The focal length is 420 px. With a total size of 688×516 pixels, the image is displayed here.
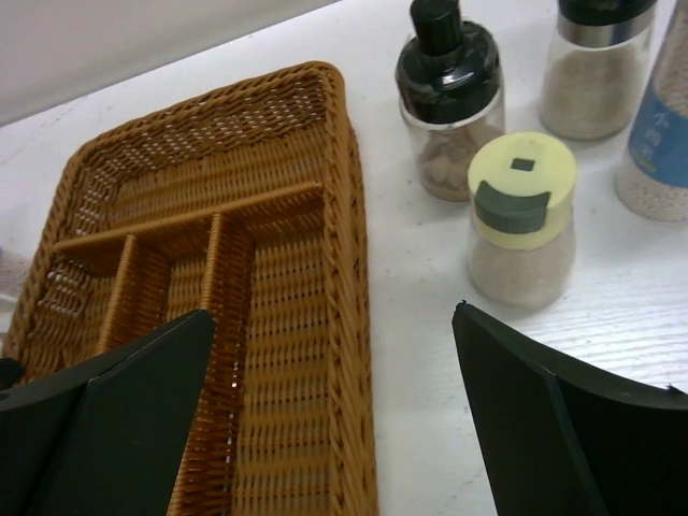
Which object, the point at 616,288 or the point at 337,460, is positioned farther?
the point at 616,288

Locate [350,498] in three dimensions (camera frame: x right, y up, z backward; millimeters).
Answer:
(2, -114, -203)

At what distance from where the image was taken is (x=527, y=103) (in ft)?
1.089

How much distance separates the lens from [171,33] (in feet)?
1.773

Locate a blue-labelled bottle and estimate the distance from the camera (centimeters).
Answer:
[656,141], 22.6 centimeters

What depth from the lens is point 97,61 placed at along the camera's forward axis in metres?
0.576

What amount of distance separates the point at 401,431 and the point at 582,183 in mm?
207

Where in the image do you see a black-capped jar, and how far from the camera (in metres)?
[450,102], 0.232 metres

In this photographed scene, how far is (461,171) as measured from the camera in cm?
28.5

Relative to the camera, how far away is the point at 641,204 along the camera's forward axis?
0.857 ft

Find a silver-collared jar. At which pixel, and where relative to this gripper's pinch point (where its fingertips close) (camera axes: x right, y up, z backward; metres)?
(597,65), offset (0.155, 0.137, -0.100)

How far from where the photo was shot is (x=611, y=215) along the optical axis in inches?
10.78

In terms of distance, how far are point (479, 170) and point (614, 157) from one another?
155 millimetres

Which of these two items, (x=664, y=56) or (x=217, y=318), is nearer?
(x=664, y=56)

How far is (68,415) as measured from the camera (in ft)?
0.237

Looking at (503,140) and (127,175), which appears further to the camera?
(127,175)

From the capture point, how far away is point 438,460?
9.82 inches

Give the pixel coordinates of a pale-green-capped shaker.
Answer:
[521,220]

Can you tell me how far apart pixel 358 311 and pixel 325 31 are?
0.339 metres

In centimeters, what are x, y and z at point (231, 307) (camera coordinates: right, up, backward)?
(-8.4, -3.4, -31.1)

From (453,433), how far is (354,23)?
41.4 centimetres
